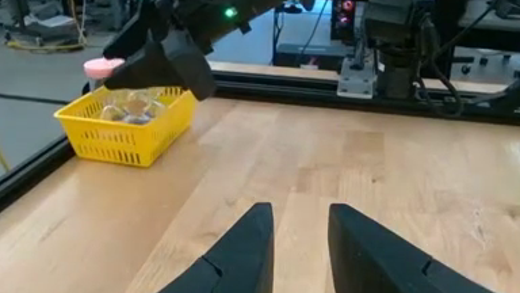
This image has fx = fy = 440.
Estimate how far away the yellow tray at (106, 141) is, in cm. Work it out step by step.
Real span ≈ 14.6 cm
Opposite edges: (62, 126), (188, 126)
Span in the image = 188 - 62 = 126 px
Distance = focal length × real span / span in the image = 440 × 14.6 / 126 = 51.0 cm
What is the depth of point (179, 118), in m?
0.529
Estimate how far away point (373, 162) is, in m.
0.494
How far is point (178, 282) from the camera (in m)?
0.067
